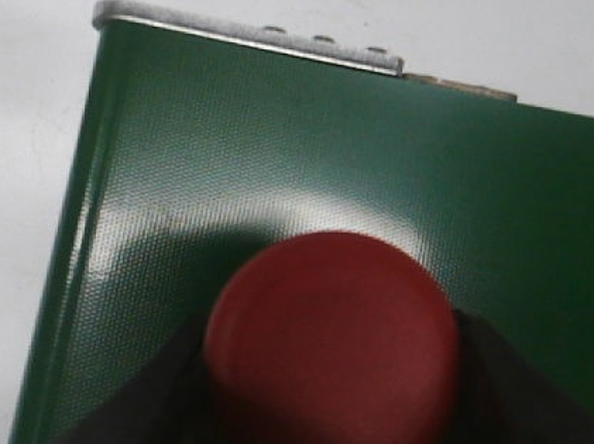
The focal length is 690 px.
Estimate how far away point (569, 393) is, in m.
0.18
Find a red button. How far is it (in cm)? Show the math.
Pixel: (332, 340)
Opposite edges: (208, 365), (456, 365)
Size in pixels = 456 - 208 = 248 px
Physical size ≈ 3.5 cm
Distance = focal length * physical size / size in pixels = 690 * 3.5 / 248 = 9.7 cm
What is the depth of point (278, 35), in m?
0.18
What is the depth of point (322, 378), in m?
0.10
